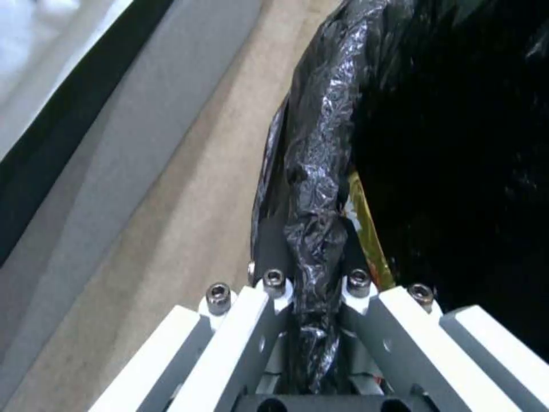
Prompt: Quick sanity check: pixel (76,165) more than 20 centimetres out from the camera? Return a boolean.
Response: true

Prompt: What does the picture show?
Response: A gripper with white and grey fingers is around the crinkled edge of a black plastic bag, with a shiny gold-coloured item by the rim and a beige surface to the left.

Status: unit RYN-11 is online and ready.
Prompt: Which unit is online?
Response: The unit online is RYN-11.

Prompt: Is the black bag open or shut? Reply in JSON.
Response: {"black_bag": "open"}

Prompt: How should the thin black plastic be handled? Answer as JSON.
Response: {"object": "thin black plastic", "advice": "Grip a gathered fold firmly and pull slowly so it doesn't tear."}

Prompt: Is the separation between the crinkly black bag liner at pixel (314,189) and the camera under 20 centimetres? Return a boolean.
Response: true

Prompt: What's the z-distance of pixel (34,282) from the camera, in cm?
Response: 40.3

